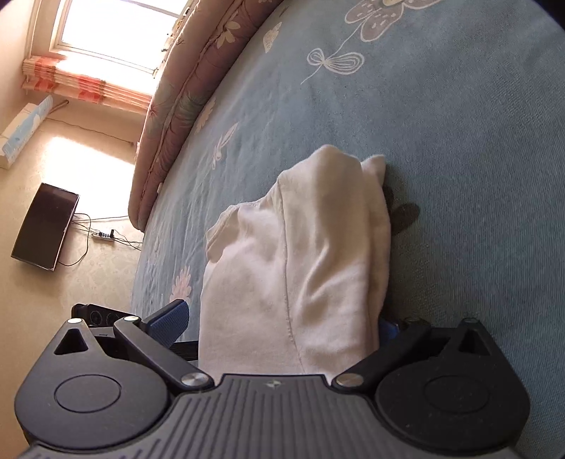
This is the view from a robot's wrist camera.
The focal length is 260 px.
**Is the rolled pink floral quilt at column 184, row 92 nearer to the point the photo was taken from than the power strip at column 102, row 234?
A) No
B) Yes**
B) Yes

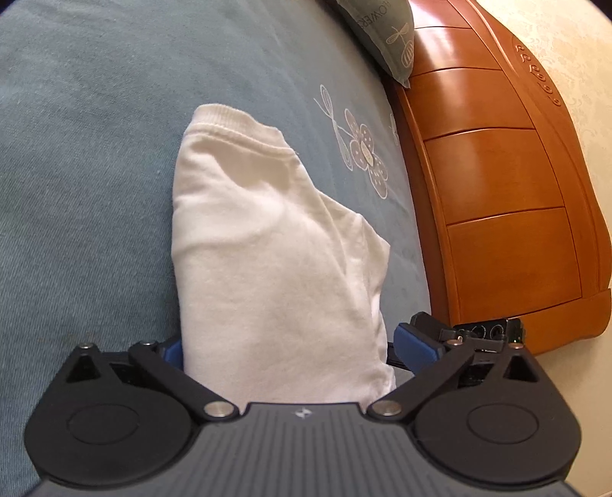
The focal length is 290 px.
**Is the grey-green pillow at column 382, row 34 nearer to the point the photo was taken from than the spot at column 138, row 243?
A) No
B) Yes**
A) No

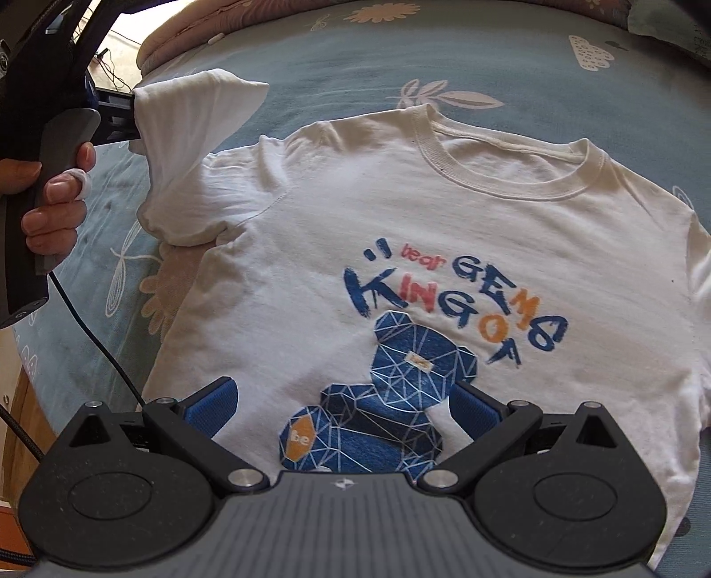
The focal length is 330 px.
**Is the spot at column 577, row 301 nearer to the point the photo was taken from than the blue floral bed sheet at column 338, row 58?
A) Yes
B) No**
A) Yes

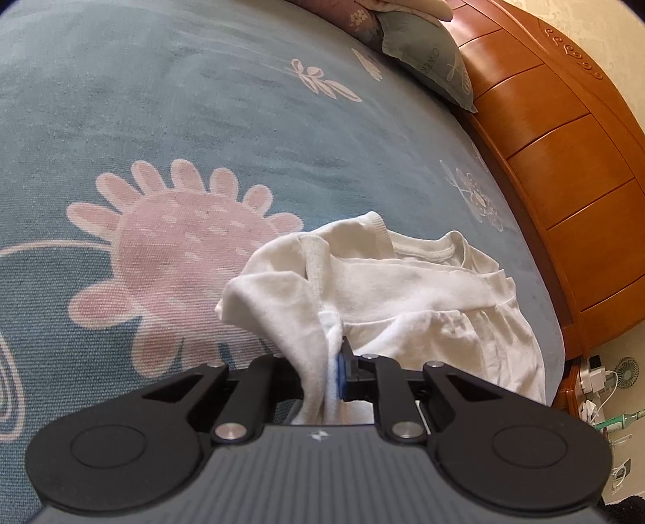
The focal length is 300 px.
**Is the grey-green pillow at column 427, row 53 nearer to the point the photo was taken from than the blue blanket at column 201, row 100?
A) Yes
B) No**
B) No

